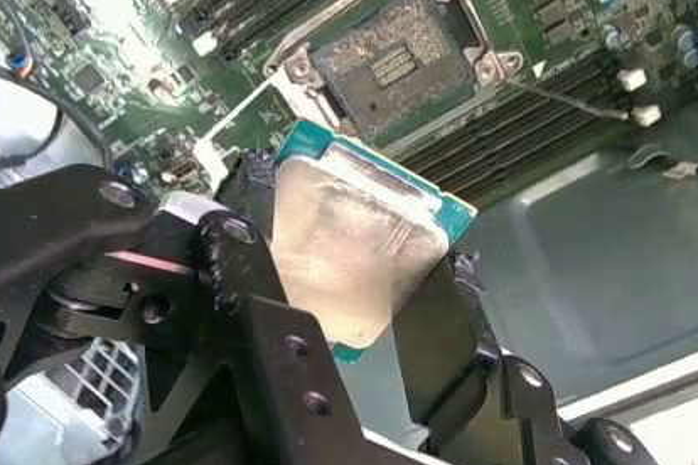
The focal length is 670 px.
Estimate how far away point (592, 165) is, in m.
0.33
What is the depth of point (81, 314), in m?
0.10
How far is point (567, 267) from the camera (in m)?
0.29
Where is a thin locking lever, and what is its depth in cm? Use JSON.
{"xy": [597, 108], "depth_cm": 31.1}
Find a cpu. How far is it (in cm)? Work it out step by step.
Pixel: (349, 240)
Edges: (274, 172), (414, 287)
Size in the image = sqrt((414 - 274)^2 + (287 - 172)^2) = 181 px
True size ≈ 4.1 cm
Distance from the camera = focal length * true size / size in the image = 670 * 4.1 / 181 = 15.2 cm
